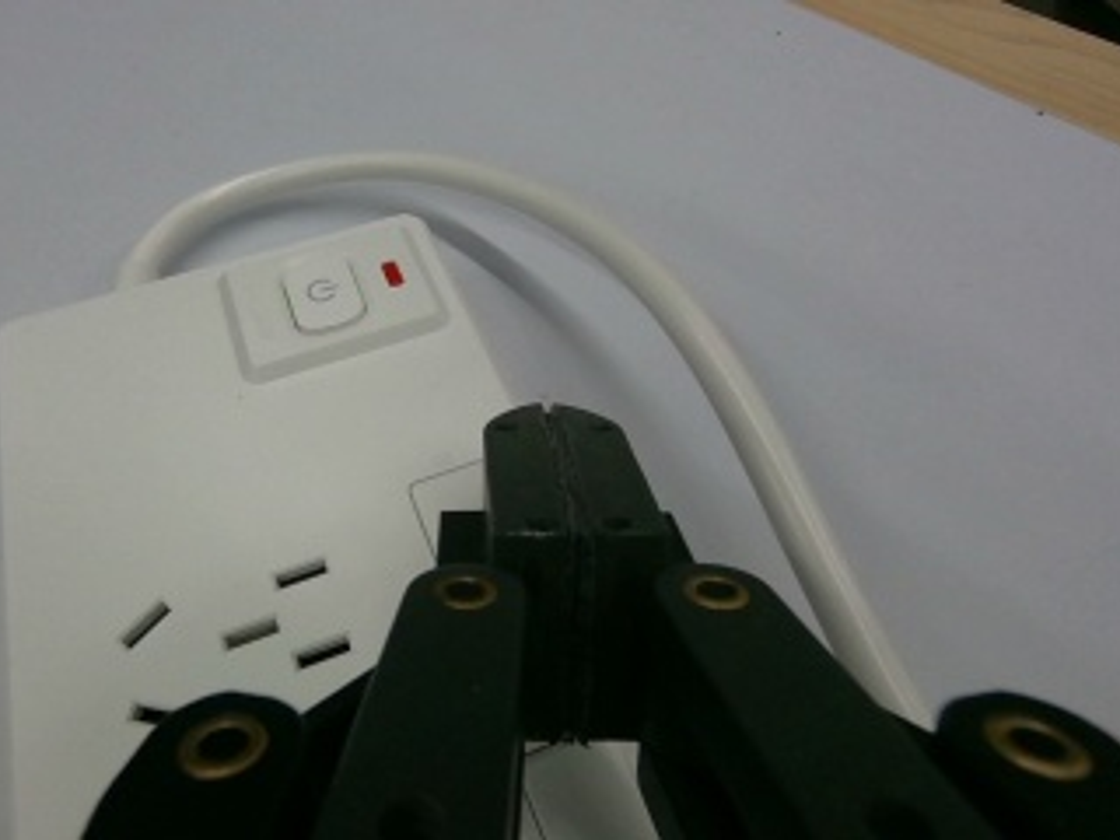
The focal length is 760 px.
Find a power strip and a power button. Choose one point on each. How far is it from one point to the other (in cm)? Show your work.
Power strip: at (250, 404), depth ≈ 13.1 cm
Power button: at (320, 285), depth ≈ 14.3 cm
Offset across the image ≈ 2.4 cm
Depth offset = 14.3 - 13.1 = 1.2 cm
Total distance = √(offset across the image² + depth offset²) = √(2.4² + 1.2²) = 2.7 cm
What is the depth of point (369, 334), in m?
0.136
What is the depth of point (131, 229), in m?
0.191
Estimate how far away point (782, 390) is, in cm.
16.3
